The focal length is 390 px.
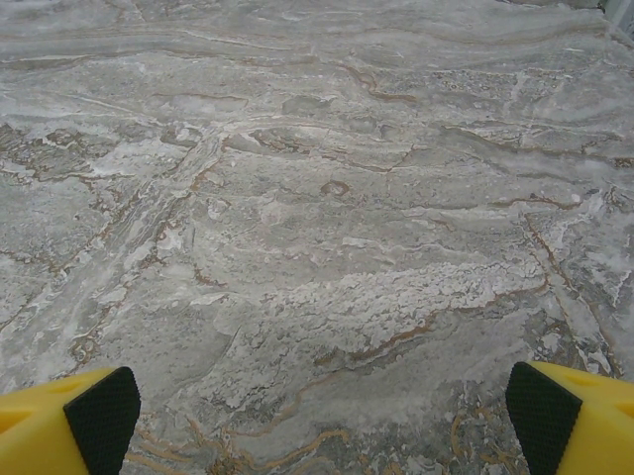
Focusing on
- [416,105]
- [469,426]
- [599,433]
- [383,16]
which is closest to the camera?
[599,433]

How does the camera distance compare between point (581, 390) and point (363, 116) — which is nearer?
point (581, 390)

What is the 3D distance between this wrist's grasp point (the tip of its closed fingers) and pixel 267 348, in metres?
0.067

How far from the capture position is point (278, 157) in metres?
0.223

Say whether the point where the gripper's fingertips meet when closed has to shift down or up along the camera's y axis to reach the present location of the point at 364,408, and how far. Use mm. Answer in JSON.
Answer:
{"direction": "down", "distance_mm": 27}

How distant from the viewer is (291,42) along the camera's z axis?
30.4 centimetres

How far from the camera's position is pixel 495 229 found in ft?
0.617

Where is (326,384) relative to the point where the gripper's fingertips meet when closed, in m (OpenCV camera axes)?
(0.002, 0.020, 0.053)

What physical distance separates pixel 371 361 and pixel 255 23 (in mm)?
299

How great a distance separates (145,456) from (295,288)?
0.273ft

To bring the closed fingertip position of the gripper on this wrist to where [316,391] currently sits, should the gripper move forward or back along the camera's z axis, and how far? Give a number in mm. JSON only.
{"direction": "forward", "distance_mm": 52}

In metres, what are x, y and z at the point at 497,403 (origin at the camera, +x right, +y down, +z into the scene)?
(0.066, 0.061, 0.140)

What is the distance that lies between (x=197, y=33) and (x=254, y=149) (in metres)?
0.162

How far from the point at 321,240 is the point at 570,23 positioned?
0.295 meters

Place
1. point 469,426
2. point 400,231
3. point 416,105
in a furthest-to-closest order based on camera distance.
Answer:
1. point 416,105
2. point 400,231
3. point 469,426

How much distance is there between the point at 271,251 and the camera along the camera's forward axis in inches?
7.24

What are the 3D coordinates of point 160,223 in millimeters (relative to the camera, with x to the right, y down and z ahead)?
(-80, -8, 197)

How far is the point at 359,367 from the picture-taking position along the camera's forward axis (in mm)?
150

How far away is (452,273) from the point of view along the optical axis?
174 mm

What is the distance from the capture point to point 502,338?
0.508 ft

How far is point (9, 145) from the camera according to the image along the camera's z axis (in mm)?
238

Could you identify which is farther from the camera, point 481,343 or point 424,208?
point 424,208

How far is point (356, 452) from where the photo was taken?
0.435ft

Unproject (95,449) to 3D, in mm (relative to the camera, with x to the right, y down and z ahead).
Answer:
(-46, 44, 79)

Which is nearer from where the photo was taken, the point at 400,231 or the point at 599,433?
the point at 599,433

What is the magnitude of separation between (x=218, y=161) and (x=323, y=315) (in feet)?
0.374

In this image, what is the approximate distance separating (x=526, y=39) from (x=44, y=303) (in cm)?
36.1
